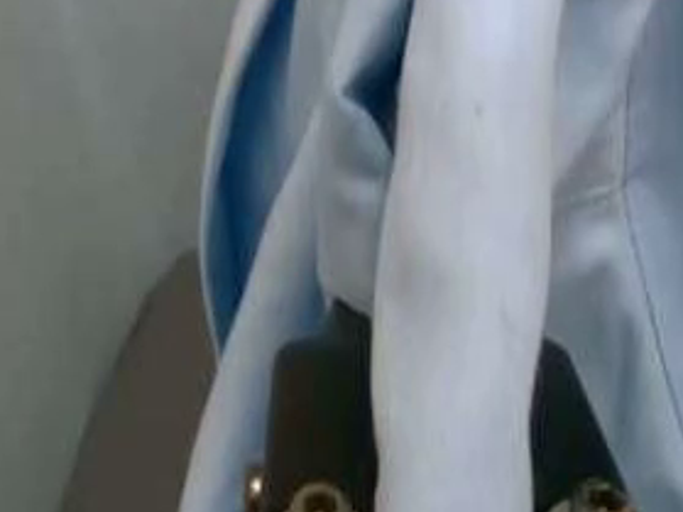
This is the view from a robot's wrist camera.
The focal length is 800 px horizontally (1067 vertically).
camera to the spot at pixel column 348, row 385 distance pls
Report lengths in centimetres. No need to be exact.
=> Roughly 12 centimetres from the viewpoint.
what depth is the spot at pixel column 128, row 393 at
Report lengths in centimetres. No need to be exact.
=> Close to 73 centimetres.
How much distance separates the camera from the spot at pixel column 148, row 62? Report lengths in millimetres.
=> Somewhere near 729 millimetres.
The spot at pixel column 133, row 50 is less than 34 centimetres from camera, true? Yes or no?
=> No
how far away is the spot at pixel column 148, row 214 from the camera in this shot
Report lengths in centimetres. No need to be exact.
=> Depth: 80 centimetres.
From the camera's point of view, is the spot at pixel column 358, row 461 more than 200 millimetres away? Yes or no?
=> No
